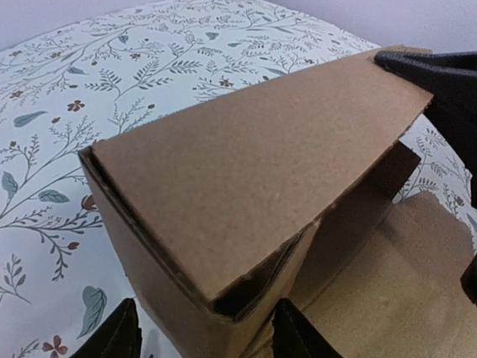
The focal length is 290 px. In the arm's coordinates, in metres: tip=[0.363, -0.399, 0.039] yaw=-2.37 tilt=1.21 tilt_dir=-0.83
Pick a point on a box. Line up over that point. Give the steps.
Box: at (214, 196)
Where the gripper would land: (206, 314)
Gap right in the image ≈ -0.002 m
Gap up in the image ≈ 0.006 m
Image right, in the arm's axes = (cos(yaw), sin(yaw)) = (cos(-2.37), sin(-2.37)) = (-0.717, -0.697)
Image up, in the arm's axes = (-sin(yaw), cos(yaw)) = (0.697, -0.717)
Move = gap right * image right + gap up * image up = -0.002 * (-0.717, -0.697) + 0.006 * (0.697, -0.717) = (0.006, -0.003) m
Target = tip + move = (0.363, -0.399) + (0.006, -0.003) = (0.369, -0.402) m
Distance to move = sqrt(0.006^2 + (-0.003)^2) = 0.007 m
Lined up before moving (within 0.02 m)? 0.007 < 0.02, so yes
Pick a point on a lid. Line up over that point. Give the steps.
Lid: at (223, 178)
Where the gripper would land: (206, 314)
Gap right in the image ≈ -0.001 m
Gap up in the image ≈ 0.011 m
Image right, in the arm's axes = (cos(yaw), sin(yaw)) = (cos(-2.37), sin(-2.37)) = (-0.717, -0.697)
Image up, in the arm's axes = (-sin(yaw), cos(yaw)) = (0.697, -0.717)
Move = gap right * image right + gap up * image up = -0.001 * (-0.717, -0.697) + 0.011 * (0.697, -0.717) = (0.008, -0.007) m
Target = tip + move = (0.363, -0.399) + (0.008, -0.007) = (0.371, -0.406) m
Distance to move = sqrt(0.008^2 + (-0.007)^2) = 0.011 m
Lined up before moving (within 0.02 m)? 0.011 < 0.02, so yes
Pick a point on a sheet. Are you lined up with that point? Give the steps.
Sheet: at (31, 271)
Where the gripper would land: (206, 314)
Gap right in the image ≈ -0.092 m
Gap up in the image ≈ 0.023 m
Image right, in the arm's axes = (cos(yaw), sin(yaw)) = (cos(-2.37), sin(-2.37)) = (-0.717, -0.697)
Image up, in the arm's axes = (-sin(yaw), cos(yaw)) = (0.697, -0.717)
Move = gap right * image right + gap up * image up = -0.092 * (-0.717, -0.697) + 0.023 * (0.697, -0.717) = (0.082, 0.048) m
Target = tip + move = (0.363, -0.399) + (0.082, 0.048) = (0.445, -0.351) m
Distance to move = sqrt(0.082^2 + 0.048^2) = 0.095 m
Lined up (within 0.02 m)? 0.095 >= 0.02, so no
